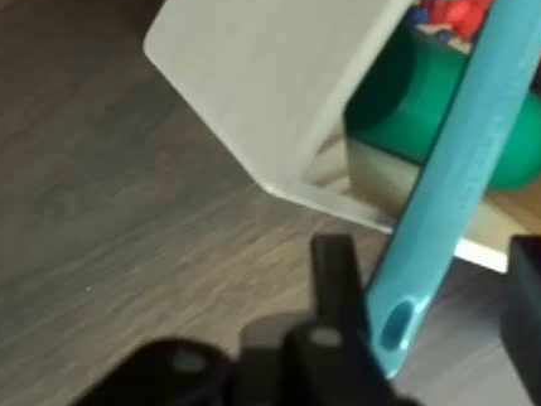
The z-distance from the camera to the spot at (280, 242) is 256 mm.
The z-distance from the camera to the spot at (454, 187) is 167 mm.
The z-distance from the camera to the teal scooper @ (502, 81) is 165 mm.
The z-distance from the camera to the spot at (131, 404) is 111 mm.
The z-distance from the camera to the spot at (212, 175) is 231 mm.
